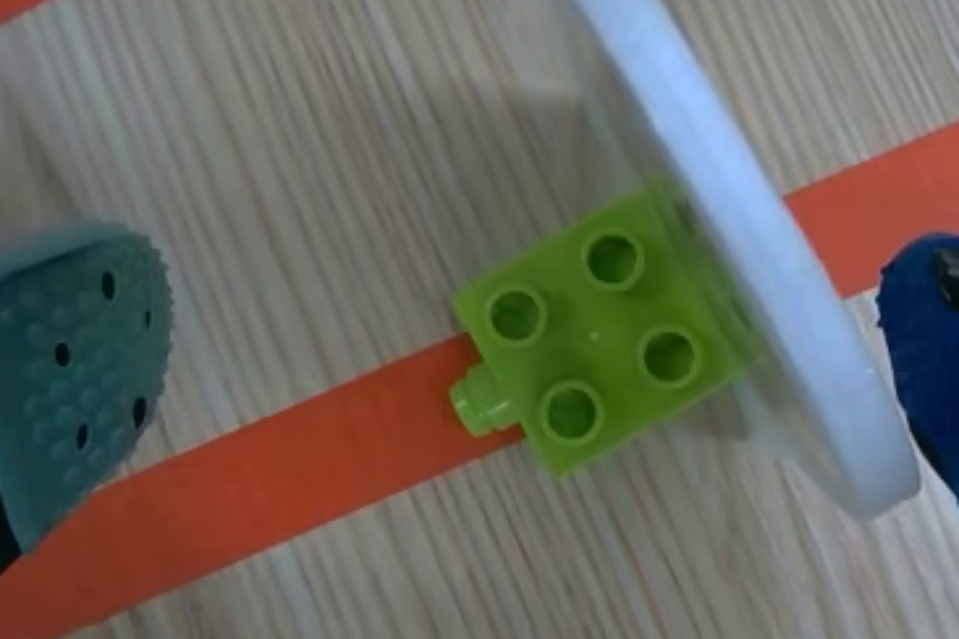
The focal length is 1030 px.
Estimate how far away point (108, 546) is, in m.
0.173
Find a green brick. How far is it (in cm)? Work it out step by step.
Location: (614, 326)
Endpoints: (538, 248), (640, 428)
Size in the image = √((640 - 538)² + (428 - 248)²) = 207 px
Physical size ≈ 3.2 cm
Depth = focal length × physical size / size in the image = 1030 × 3.2 / 207 = 15.9 cm
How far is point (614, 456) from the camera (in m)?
0.175
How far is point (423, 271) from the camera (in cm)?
17.8
